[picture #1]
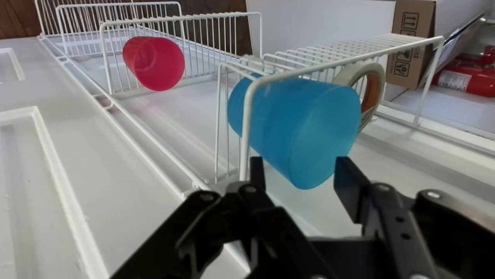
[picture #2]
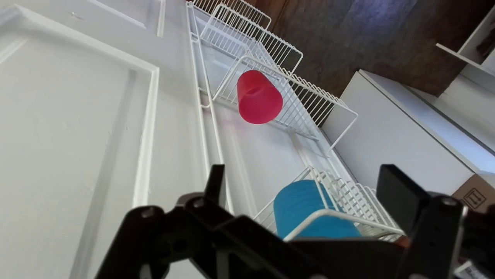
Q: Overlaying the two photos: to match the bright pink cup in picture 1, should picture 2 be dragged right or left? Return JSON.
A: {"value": "left"}
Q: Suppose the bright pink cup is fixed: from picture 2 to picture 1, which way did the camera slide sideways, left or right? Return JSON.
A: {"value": "right"}
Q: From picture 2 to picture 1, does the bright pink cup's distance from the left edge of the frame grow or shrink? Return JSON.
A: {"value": "shrink"}
